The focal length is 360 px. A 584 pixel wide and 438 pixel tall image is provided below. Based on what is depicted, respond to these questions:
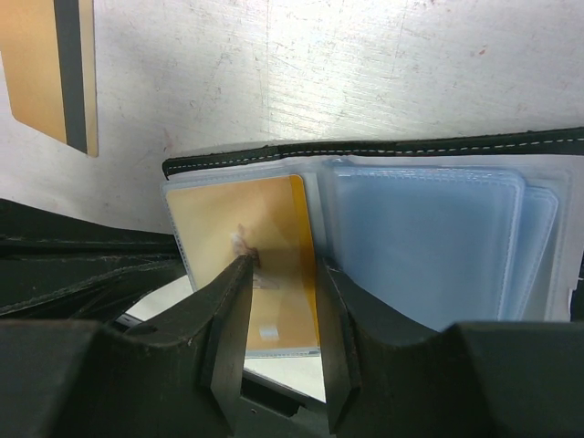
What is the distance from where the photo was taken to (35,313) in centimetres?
12.5

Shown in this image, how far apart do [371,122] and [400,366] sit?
8.8cm

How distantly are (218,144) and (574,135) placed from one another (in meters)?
0.12

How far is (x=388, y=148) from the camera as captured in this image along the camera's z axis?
0.12m

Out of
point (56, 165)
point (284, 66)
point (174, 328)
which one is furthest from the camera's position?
point (56, 165)

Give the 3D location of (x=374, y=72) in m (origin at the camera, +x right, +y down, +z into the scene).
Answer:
(0.026, -0.045, 0.110)

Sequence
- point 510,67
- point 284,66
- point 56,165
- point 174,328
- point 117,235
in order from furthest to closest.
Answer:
point 56,165
point 117,235
point 284,66
point 510,67
point 174,328

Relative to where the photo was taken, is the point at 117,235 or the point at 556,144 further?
the point at 117,235

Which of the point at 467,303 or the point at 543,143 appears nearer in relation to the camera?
the point at 543,143

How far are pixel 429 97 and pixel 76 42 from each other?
140mm

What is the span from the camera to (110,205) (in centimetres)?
18.5

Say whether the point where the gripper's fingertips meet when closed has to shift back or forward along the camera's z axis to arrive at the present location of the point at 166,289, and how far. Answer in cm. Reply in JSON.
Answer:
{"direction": "forward", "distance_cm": 5.2}

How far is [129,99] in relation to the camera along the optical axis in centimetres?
15.0

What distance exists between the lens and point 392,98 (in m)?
0.11

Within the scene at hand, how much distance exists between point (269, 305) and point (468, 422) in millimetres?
133

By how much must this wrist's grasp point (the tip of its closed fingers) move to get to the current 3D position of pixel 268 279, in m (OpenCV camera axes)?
(-0.006, 0.008, 0.006)

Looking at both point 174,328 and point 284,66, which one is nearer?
point 174,328

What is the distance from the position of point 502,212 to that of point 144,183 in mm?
147

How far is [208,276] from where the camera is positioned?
15.8 cm

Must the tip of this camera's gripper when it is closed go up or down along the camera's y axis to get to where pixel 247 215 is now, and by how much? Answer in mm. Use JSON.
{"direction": "up", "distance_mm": 19}

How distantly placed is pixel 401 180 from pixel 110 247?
0.11m

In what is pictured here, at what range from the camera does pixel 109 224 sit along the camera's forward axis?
193 millimetres

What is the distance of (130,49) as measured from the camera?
0.14 metres

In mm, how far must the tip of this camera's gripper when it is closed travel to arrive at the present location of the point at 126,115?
93

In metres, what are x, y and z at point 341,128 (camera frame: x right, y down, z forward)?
(0.018, -0.030, 0.122)

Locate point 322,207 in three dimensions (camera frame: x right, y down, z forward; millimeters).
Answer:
(12, -4, 134)

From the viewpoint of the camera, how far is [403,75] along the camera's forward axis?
10.8 centimetres
